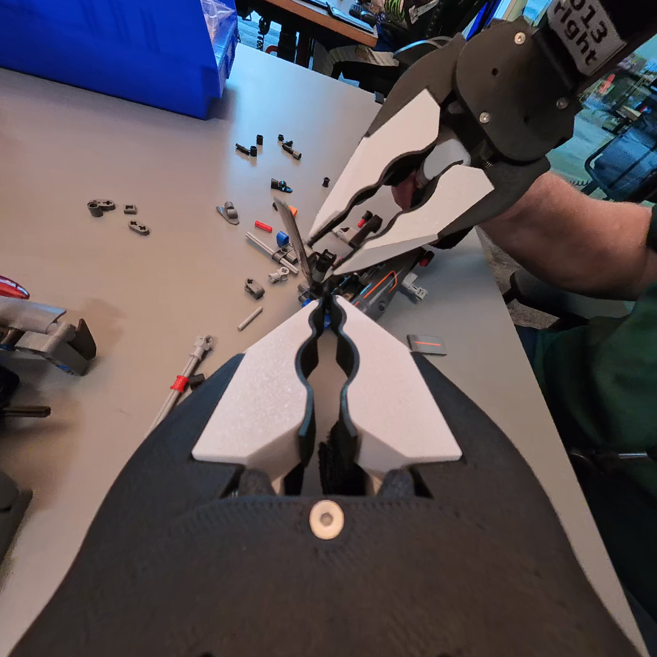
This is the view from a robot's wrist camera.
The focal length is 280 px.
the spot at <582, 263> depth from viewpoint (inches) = 11.4
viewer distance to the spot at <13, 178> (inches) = 8.0
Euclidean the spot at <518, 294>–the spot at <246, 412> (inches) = 18.0
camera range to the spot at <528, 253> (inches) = 11.5
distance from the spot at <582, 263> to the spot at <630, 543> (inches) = 9.7
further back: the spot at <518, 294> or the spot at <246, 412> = spot at <518, 294>
